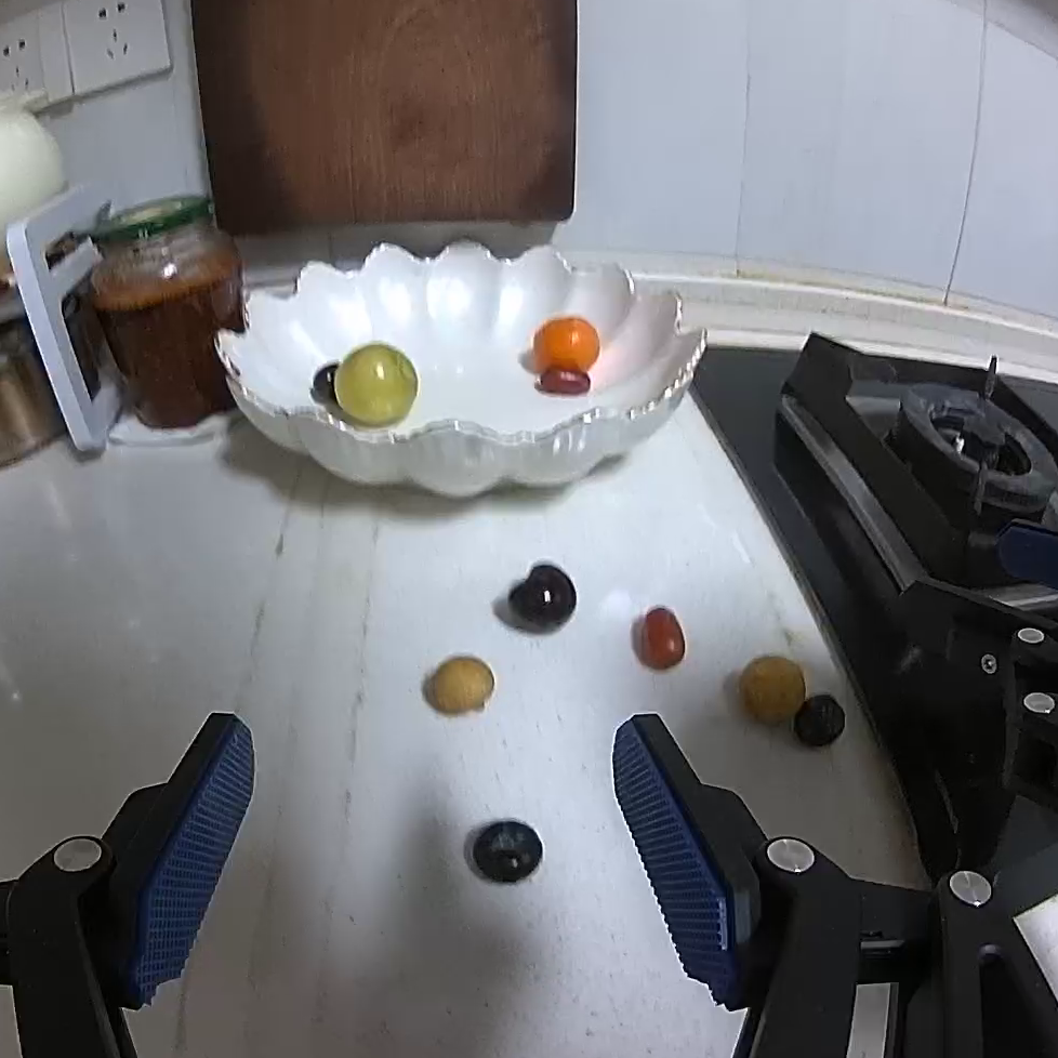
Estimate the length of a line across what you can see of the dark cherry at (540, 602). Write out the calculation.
Actual size ≈ 2.8 cm
Edges: (520, 623), (567, 576)
Apparent size = sqrt((567 - 520)^2 + (623 - 576)^2) = 66 px
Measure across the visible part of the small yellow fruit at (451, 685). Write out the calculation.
Actual size ≈ 2.5 cm
Edges: (425, 685), (493, 685)
Apparent size = 493 - 425 = 68 px
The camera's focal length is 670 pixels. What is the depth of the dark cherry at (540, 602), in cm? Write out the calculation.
Distance from the camera = focal length * actual size / apparent size = 670 * 2.8 / 66 = 28.4 cm
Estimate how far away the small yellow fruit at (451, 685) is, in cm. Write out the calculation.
Distance from the camera = focal length * actual size / apparent size = 670 * 2.5 / 68 = 24.6 cm
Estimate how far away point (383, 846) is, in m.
0.211
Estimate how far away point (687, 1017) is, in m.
0.156
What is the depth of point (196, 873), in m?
0.083
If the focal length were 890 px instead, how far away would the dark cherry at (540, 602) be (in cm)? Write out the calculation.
Distance from the camera = focal length * actual size / apparent size = 890 * 2.8 / 66 = 37.8 cm
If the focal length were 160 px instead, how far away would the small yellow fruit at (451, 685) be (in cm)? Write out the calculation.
Distance from the camera = focal length * actual size / apparent size = 160 * 2.5 / 68 = 5.9 cm
